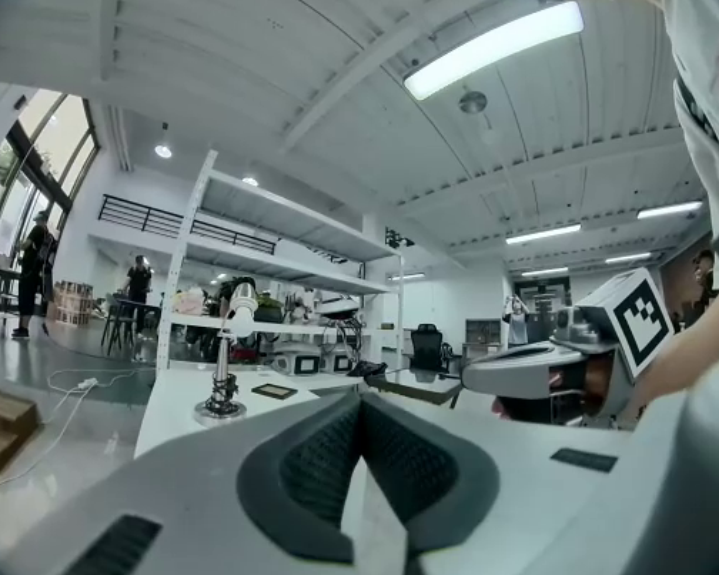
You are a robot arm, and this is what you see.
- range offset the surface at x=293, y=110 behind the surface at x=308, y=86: 0.24 m.
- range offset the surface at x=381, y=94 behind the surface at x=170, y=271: 0.55 m.
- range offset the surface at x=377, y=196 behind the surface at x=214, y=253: 1.66 m.
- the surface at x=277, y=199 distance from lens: 1.28 m.
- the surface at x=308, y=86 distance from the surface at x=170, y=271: 1.69 m.
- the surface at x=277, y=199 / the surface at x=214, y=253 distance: 0.53 m.
